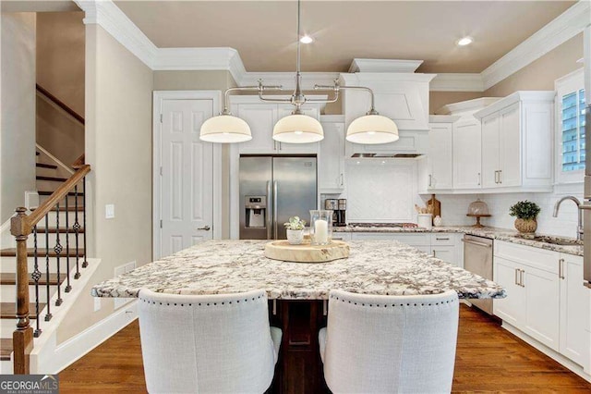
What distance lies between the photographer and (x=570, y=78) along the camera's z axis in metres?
2.92

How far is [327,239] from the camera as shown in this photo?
6.75 feet

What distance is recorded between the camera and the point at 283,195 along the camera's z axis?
379 cm

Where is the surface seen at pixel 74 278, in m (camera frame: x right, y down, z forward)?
(-1.84, 0.68, 2.70)

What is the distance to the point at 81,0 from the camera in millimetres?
2781

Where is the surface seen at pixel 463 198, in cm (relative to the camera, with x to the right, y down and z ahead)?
(227, 2, 439)

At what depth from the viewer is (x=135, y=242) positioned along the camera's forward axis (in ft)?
11.4

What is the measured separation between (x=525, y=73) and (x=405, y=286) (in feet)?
11.7

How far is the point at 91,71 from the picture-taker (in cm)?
286

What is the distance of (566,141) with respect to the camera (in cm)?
299

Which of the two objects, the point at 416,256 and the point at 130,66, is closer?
the point at 416,256

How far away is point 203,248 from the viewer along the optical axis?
2338 mm

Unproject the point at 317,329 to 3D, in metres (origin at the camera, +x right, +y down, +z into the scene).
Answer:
(0.11, 0.67, 1.63)

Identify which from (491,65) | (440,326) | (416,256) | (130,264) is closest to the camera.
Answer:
(440,326)

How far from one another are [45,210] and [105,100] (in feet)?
4.08

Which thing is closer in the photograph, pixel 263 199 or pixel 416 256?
pixel 416 256

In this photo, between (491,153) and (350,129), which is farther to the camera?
(491,153)

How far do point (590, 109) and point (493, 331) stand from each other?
82.8 inches

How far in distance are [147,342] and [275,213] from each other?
8.64ft

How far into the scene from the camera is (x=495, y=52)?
12.1 feet

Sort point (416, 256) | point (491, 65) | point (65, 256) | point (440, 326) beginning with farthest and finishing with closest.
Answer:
1. point (491, 65)
2. point (65, 256)
3. point (416, 256)
4. point (440, 326)

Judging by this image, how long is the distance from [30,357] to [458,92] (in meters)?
5.26

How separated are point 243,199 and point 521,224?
2.96m
